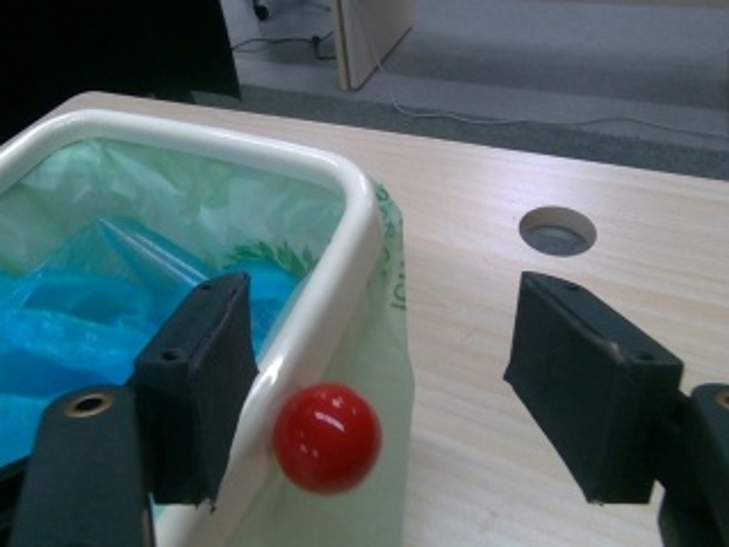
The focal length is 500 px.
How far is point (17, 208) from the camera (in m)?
0.200
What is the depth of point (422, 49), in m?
1.916
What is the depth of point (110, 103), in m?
0.547
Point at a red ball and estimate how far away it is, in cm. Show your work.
Location: (326, 438)
Edge pixels: (303, 485), (351, 390)
Span in pixels = sqrt((351 - 303)**2 + (485 - 390)**2) = 106 px
Actual span ~ 2.4 cm
Distance from the camera = focal length * actual span / span in pixels = 500 * 2.4 / 106 = 11.3 cm
